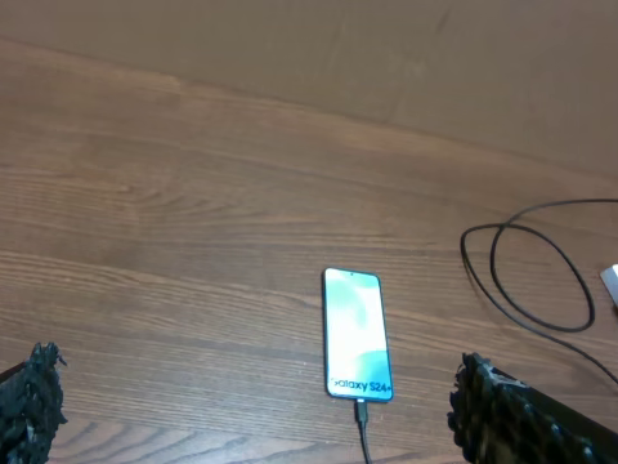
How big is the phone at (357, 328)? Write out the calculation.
True span ≈ 15.3 cm
Opposite edges: (355, 272), (360, 399)
Span in pixels = √((360 - 355)² + (399 - 272)²) = 127 px
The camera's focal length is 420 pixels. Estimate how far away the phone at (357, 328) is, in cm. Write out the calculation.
Depth = focal length · true span / span in pixels = 420 · 15.3 / 127 = 50.6 cm
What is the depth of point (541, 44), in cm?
63.2
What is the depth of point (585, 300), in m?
0.613
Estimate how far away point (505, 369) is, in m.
0.515
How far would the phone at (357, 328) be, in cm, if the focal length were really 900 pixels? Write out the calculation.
Depth = focal length · true span / span in pixels = 900 · 15.3 / 127 = 108.4 cm
